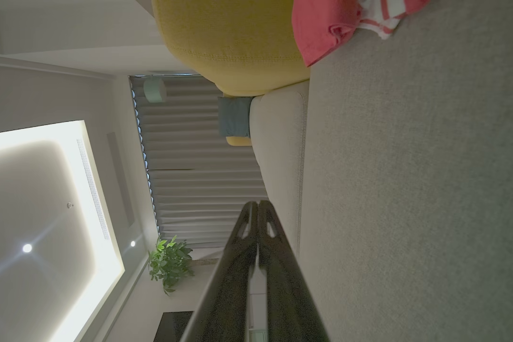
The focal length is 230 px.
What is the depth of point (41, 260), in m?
2.277
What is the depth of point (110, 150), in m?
3.399
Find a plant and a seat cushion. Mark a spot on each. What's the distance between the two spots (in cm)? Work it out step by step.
Plant: pixel (170, 259), depth: about 352.4 cm
Seat cushion: pixel (280, 144), depth: about 75.0 cm
Difference across the image: about 182.1 cm
Depth difference = 352.4 - 75.0 = 277.4 cm
Distance = sqrt(difference across the image^2 + depth difference^2) = sqrt(182.1^2 + 277.4^2) = 331.8 cm
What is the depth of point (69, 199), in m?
2.704
